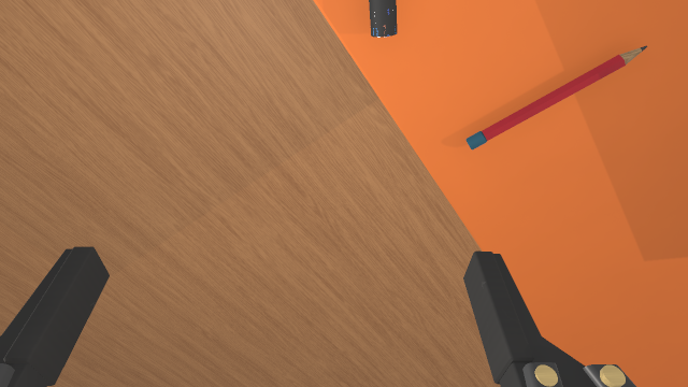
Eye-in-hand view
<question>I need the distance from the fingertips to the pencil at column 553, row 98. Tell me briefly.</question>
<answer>Close to 0.270 meters.</answer>
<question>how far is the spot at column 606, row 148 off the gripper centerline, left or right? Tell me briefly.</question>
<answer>Probably 0.240 meters right.</answer>
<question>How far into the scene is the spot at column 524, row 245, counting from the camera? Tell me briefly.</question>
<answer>The spot at column 524, row 245 sits about 0.388 meters away.</answer>
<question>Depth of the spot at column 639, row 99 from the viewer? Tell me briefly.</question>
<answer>I'd estimate 0.312 meters.</answer>
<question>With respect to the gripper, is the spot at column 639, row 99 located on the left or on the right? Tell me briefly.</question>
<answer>Right for the spot at column 639, row 99.</answer>
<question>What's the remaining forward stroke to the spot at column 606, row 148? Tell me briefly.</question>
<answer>0.195 meters or so.</answer>
